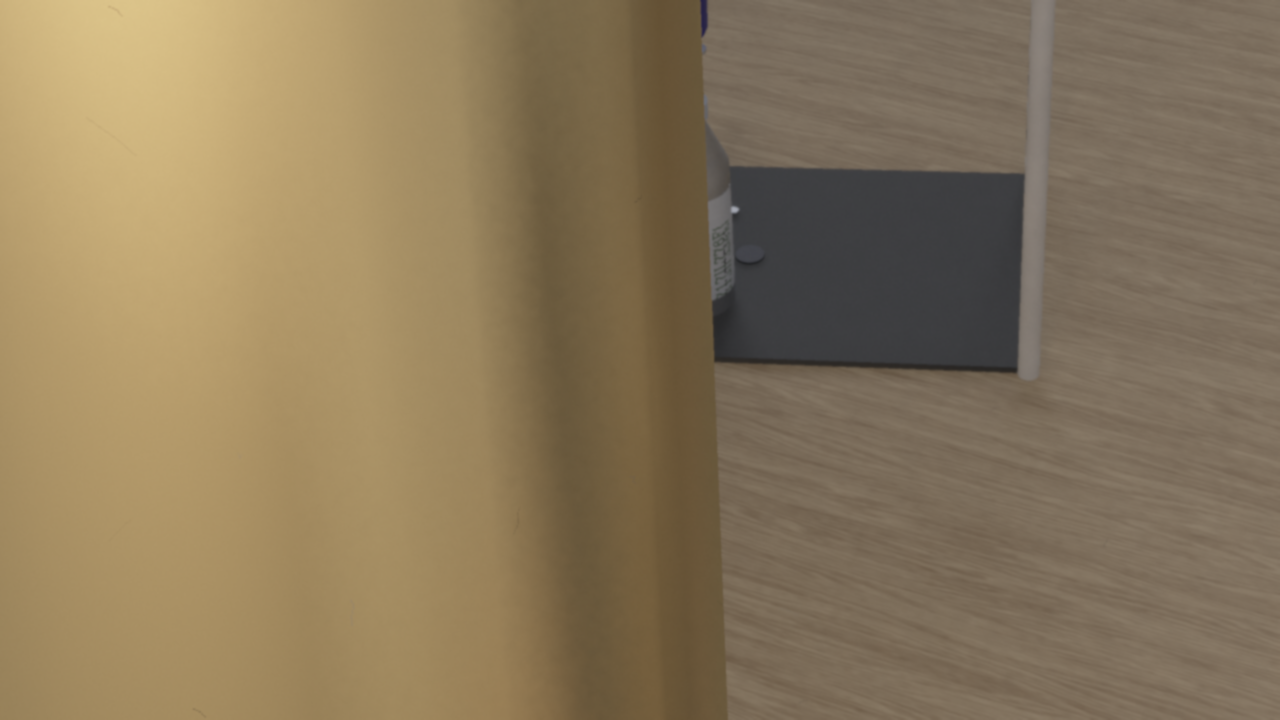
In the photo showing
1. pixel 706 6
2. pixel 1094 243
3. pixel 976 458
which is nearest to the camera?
pixel 706 6

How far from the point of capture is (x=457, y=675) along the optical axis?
21.7cm

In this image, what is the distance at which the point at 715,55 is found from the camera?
2.27m

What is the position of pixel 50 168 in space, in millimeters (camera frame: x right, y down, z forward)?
(-44, -14, 198)

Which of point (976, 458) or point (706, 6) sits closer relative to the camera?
point (706, 6)

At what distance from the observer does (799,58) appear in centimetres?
226.2

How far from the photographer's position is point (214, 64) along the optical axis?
0.19 m

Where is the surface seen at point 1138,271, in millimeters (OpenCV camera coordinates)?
(376, -67, 1997)

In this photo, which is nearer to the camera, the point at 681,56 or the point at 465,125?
the point at 465,125

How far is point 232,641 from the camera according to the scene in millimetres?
211

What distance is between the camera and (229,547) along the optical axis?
20.8 centimetres

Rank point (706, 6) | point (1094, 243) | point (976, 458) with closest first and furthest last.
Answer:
1. point (706, 6)
2. point (976, 458)
3. point (1094, 243)

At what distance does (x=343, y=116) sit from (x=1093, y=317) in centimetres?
179.3

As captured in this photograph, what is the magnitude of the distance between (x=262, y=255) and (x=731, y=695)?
1.49m

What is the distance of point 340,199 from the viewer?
0.20 m

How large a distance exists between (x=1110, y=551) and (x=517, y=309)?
1585 mm

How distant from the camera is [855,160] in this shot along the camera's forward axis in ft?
7.01

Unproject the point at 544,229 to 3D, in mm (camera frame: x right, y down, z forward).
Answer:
(-8, -10, 210)

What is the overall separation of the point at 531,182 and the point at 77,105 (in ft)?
0.12

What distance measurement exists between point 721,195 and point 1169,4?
22.92 inches

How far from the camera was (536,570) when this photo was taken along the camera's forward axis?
21.8cm

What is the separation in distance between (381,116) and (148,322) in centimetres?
2.4

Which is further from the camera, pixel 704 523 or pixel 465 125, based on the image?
pixel 704 523
